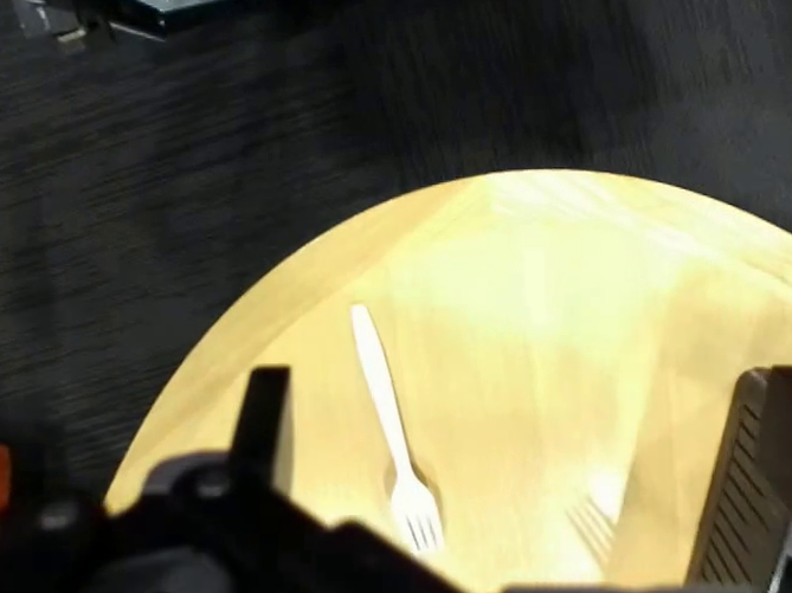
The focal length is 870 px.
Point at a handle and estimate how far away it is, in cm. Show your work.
Location: (367, 340)
Edges: (357, 304), (404, 475)
Size in the image = sqrt((404 - 357)**2 + (475 - 304)**2) = 177 px
Real size ~ 10.8 cm
Depth = focal length * real size / size in the image = 870 * 10.8 / 177 = 53.1 cm
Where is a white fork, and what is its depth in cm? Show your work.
Location: (414, 508)
Edges: (352, 307), (428, 553)
Size in the image = sqrt((428 - 352)**2 + (553 - 307)**2) = 257 px
Real size ~ 16.1 cm
Depth = focal length * real size / size in the image = 870 * 16.1 / 257 = 54.5 cm
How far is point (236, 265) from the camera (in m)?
1.110
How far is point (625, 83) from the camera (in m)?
1.081
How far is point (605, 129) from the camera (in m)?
1.092
